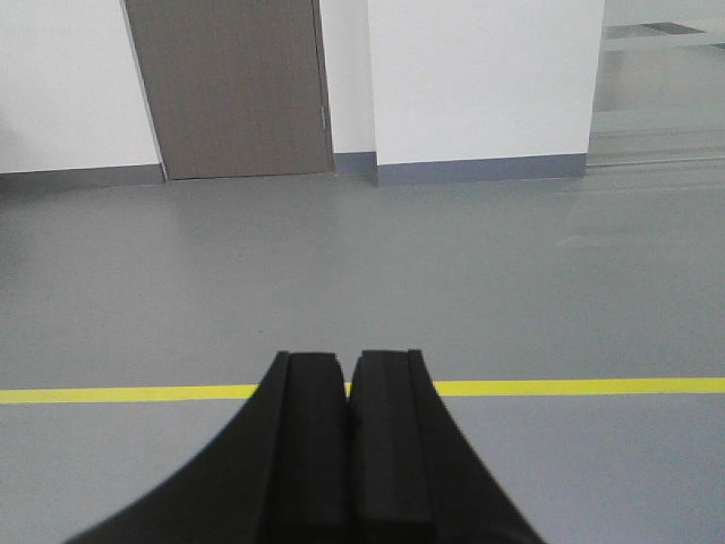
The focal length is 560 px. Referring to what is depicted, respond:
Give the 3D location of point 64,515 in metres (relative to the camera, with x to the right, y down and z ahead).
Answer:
(-0.577, 0.543, 1.135)

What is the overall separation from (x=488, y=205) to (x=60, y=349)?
162.5cm

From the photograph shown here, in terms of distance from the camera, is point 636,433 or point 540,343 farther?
point 540,343

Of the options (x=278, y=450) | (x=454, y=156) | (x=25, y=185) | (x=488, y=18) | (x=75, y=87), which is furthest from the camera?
(x=25, y=185)

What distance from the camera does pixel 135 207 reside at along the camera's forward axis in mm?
2622

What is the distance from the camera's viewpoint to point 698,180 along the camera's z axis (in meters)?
2.311

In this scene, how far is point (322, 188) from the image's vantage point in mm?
2627

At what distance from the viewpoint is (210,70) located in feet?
8.682

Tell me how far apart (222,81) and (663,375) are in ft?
7.174

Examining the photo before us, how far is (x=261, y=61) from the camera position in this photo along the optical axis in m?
2.604

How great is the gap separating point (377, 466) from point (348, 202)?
2358mm

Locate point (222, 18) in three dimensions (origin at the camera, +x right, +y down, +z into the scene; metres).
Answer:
(-0.573, -1.032, 2.537)

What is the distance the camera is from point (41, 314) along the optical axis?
1.845 meters

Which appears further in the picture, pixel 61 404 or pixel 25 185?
pixel 25 185

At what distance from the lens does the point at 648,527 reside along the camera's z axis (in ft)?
3.287

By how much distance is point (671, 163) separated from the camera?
8.174 feet

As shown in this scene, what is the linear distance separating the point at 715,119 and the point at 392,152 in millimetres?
1386
